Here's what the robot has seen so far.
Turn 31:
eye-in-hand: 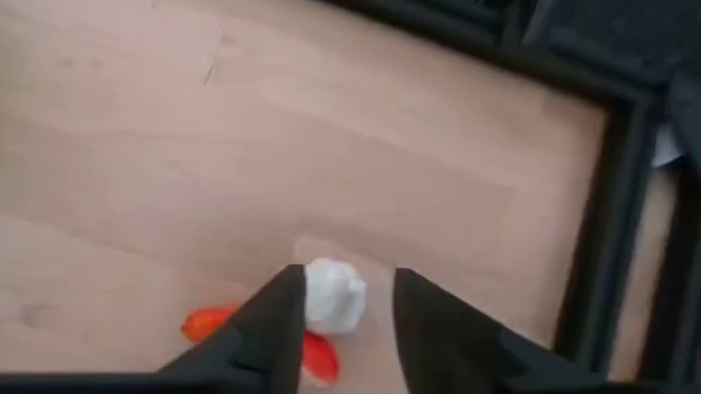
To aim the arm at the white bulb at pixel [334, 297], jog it 0.0cm left and 5.4cm down.
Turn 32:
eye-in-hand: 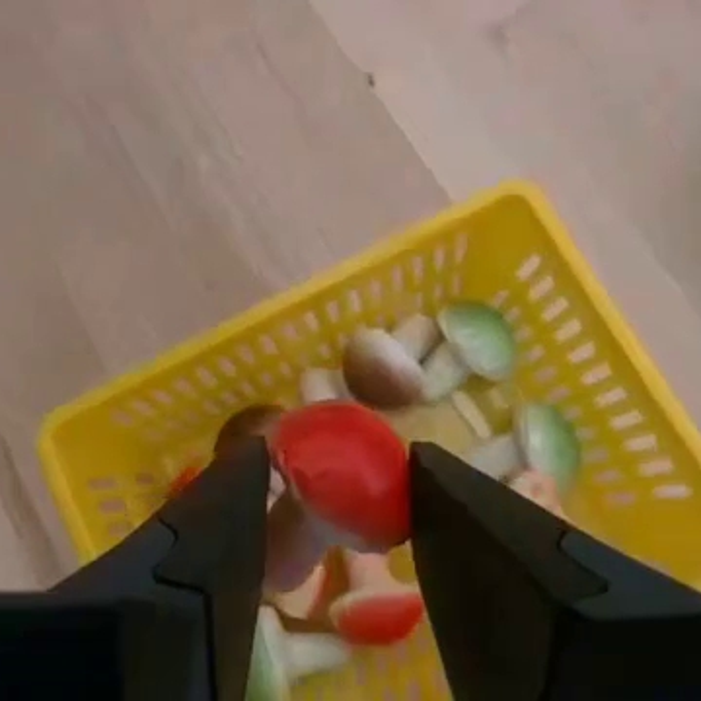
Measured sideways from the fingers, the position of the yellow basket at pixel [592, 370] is 7.4cm right.
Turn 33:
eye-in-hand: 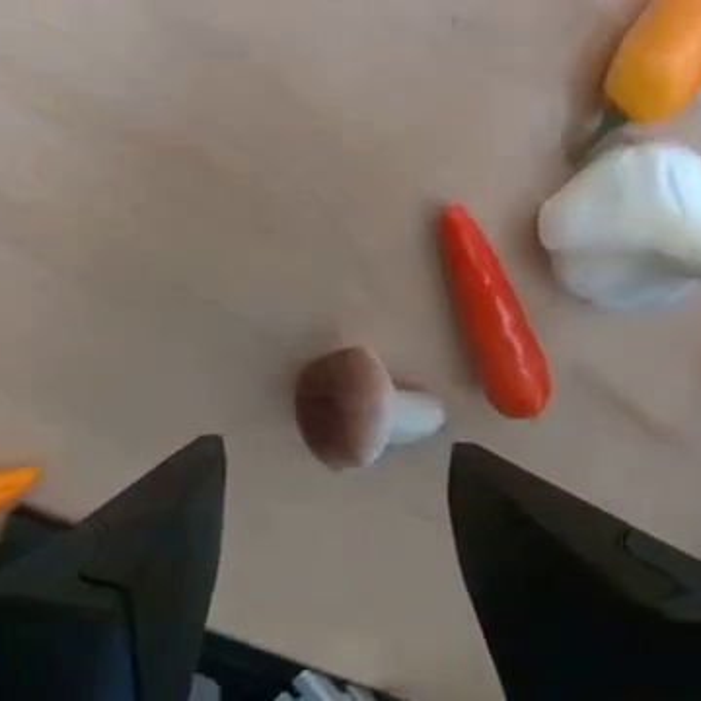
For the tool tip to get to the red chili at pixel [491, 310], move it 3.5cm right, 1.6cm up and 3.8cm forward.
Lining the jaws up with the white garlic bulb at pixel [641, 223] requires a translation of 5.9cm right and 3.7cm up.
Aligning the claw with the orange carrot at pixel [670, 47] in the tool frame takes 6.1cm right and 6.8cm up.
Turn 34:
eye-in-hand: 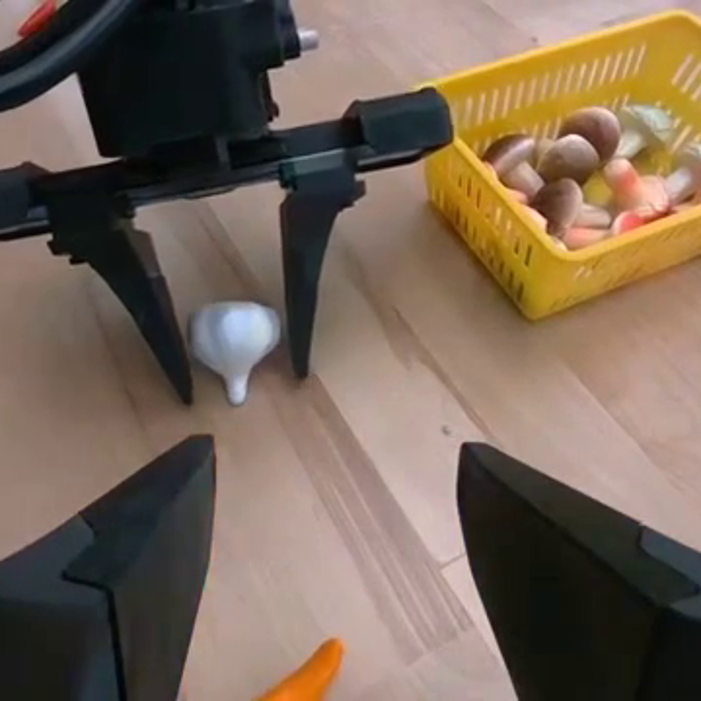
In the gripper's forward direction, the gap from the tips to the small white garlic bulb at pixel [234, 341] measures 12.6cm.
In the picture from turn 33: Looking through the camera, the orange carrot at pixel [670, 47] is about 11.5cm away.
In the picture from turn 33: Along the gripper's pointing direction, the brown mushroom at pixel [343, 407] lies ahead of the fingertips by 2.6cm.
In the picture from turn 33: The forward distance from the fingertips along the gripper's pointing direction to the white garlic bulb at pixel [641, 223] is 2.8cm.
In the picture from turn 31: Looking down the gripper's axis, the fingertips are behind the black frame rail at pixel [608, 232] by 12.2cm.
